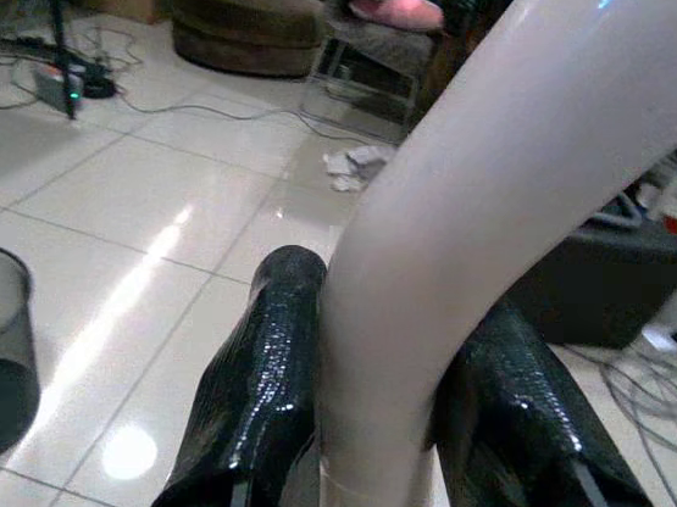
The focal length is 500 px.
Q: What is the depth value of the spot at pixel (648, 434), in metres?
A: 1.009
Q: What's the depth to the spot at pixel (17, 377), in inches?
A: 27.9
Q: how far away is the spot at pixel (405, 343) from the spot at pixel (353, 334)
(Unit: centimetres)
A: 0.8
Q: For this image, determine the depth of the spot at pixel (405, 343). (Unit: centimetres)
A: 6.5
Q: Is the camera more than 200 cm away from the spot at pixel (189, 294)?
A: No.
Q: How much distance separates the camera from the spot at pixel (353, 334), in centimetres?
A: 7.0
